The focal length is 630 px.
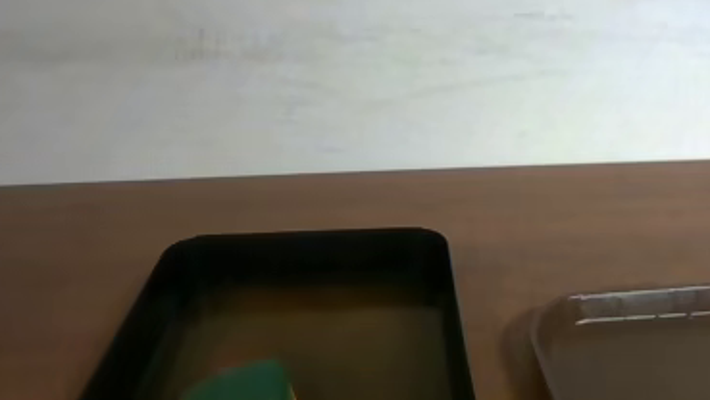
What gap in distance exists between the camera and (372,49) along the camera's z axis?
0.57m

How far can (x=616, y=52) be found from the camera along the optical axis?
561 mm

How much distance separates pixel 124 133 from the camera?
0.61 meters

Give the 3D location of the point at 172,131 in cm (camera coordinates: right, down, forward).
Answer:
(-16.7, -6.2, 60.9)

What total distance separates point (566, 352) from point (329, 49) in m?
0.34

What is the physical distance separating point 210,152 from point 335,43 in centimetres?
15.9

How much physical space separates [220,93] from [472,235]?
0.27 m

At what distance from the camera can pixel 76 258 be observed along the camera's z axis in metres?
0.49

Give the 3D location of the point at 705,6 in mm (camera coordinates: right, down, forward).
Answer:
(313, -173, 539)

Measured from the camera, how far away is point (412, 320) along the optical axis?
390mm

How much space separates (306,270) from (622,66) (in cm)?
35.5

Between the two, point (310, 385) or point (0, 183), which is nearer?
point (310, 385)

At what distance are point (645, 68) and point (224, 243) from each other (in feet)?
1.35

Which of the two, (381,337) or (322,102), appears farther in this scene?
(322,102)

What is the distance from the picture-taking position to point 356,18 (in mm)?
558

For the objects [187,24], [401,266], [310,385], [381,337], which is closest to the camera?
[310,385]

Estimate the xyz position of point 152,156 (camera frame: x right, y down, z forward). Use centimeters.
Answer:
(-18.9, -3.9, 62.0)

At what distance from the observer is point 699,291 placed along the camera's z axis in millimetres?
383

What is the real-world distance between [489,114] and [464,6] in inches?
3.95

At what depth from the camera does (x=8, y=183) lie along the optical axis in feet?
2.08

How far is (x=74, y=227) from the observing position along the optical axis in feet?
1.77

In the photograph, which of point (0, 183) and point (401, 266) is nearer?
point (401, 266)

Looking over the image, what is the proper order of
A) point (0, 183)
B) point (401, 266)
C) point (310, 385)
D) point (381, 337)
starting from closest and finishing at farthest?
point (310, 385) < point (381, 337) < point (401, 266) < point (0, 183)
